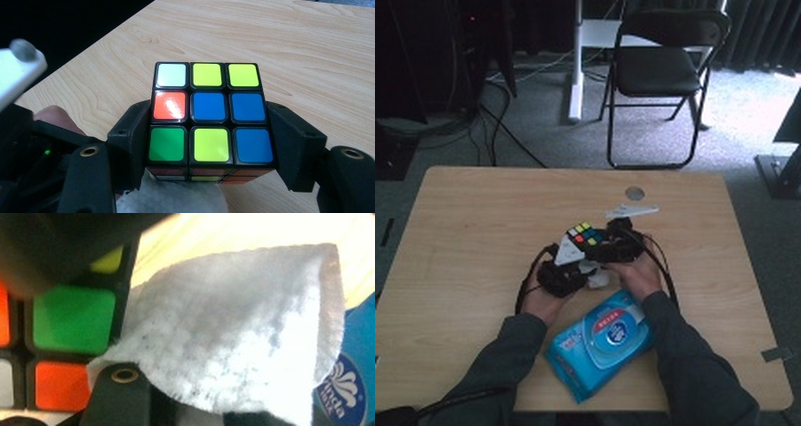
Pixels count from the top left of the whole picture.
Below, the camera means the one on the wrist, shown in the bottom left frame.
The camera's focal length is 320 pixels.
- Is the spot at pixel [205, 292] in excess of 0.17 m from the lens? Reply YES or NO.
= NO
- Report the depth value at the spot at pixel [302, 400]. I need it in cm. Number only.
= 7.6
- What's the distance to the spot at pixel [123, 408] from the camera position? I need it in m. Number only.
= 0.068
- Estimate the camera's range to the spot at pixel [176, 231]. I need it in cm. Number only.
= 24.4
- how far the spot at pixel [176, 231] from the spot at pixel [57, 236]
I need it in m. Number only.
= 0.216
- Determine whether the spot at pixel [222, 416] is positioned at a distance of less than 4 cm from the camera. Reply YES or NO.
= NO
